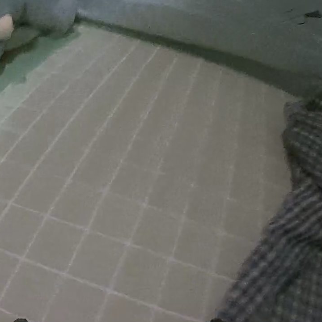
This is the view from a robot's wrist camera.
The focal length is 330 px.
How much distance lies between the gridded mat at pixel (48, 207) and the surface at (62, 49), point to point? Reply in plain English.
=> About 31.4 centimeters apart.
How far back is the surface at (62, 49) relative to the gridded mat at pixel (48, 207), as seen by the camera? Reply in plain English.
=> Looks like 21.5 centimeters.
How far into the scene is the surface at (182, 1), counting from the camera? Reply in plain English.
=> About 48.7 centimeters from the camera.
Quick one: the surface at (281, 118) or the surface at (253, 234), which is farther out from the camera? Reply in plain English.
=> It's the surface at (281, 118).
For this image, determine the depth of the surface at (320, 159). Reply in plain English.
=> 36.6 centimeters, roughly.
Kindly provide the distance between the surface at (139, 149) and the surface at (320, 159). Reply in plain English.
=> approx 21.2 centimeters
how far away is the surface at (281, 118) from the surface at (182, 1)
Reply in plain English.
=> roughly 23.4 centimeters
